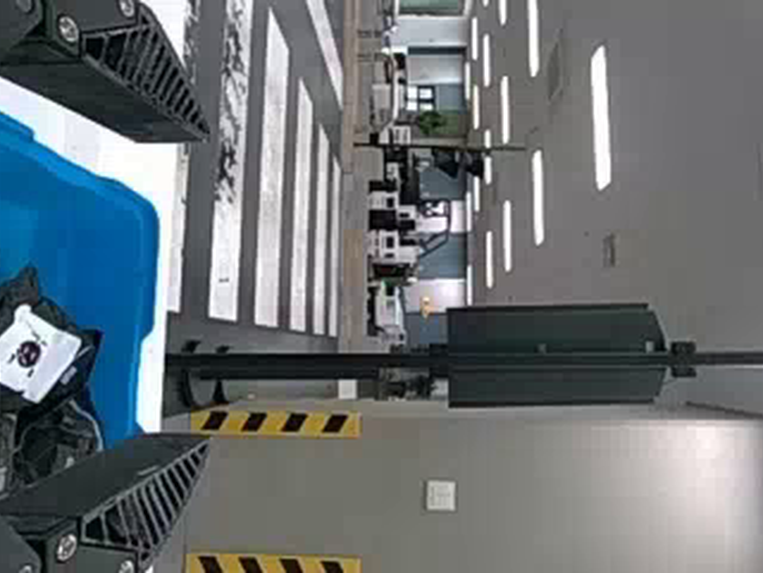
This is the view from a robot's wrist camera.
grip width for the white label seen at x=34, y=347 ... 5.7 cm
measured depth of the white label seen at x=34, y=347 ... 39.1 cm
